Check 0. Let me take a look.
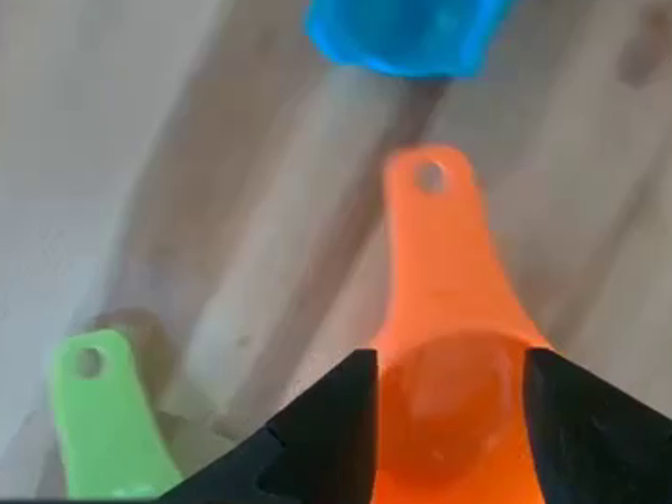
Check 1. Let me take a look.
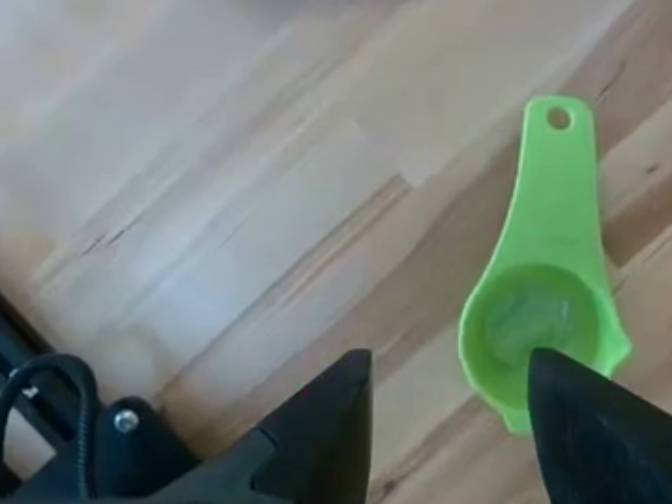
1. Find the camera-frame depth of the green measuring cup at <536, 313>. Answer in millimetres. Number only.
265
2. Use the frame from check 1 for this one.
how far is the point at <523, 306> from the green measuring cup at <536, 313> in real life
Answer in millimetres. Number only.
8
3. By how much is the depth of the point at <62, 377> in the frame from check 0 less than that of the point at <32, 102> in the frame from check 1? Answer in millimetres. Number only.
62
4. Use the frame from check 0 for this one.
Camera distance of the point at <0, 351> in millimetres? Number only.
246
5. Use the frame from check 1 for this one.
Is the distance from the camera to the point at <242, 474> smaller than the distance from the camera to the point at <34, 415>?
yes
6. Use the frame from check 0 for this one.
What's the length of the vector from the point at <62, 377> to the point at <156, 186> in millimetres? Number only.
77
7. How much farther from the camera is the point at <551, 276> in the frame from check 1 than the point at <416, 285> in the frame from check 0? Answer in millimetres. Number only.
48
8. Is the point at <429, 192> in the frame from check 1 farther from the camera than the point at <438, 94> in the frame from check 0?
yes
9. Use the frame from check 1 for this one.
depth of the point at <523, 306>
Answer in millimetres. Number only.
263
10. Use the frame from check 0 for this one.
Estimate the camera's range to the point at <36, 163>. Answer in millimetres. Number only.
235
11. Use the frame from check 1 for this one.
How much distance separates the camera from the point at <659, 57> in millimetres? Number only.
259
